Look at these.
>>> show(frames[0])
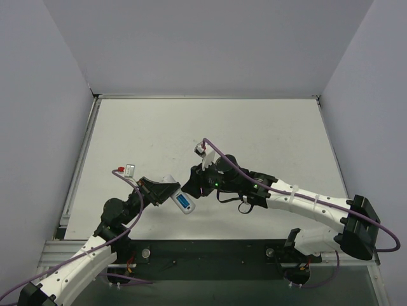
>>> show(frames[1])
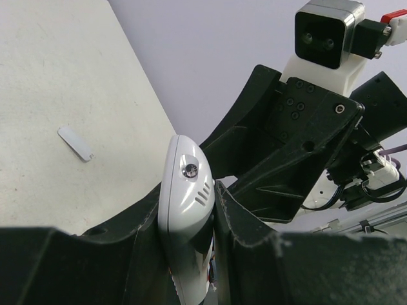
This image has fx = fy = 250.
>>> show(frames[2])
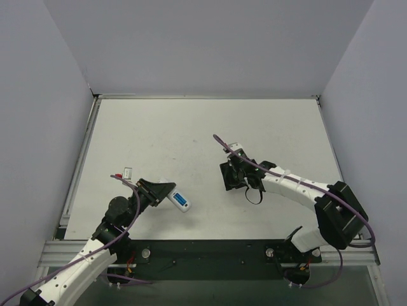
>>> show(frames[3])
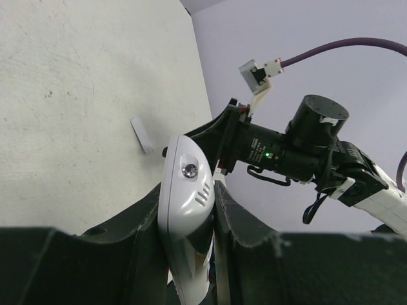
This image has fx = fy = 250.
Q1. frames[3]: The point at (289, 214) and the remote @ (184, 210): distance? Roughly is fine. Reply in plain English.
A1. The 3D distance between the point at (289, 214) and the remote @ (184, 210) comes to 78 cm.

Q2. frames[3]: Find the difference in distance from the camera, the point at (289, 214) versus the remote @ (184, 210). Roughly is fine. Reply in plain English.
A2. The difference in camera distance, the point at (289, 214) minus the remote @ (184, 210), is 71 cm.

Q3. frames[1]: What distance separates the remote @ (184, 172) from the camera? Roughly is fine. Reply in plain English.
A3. The remote @ (184, 172) is at a depth of 9 cm.

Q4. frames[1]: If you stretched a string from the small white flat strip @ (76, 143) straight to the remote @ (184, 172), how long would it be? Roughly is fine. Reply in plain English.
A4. The estimated distance from the remote @ (184, 172) to the small white flat strip @ (76, 143) is 35 cm.

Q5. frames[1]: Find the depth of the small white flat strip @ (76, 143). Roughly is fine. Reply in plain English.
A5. The depth of the small white flat strip @ (76, 143) is 38 cm.

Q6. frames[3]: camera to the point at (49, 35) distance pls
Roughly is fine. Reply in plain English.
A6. In camera coordinates, the point at (49, 35) has a depth of 27 cm.

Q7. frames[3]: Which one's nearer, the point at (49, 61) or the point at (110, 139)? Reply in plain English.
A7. In the comparison between the point at (49, 61) and the point at (110, 139), the closer to the camera is the point at (49, 61).

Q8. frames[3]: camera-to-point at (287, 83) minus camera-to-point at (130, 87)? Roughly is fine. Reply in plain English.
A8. How much farther the point at (287, 83) is than the point at (130, 87) from the camera: 40 cm.

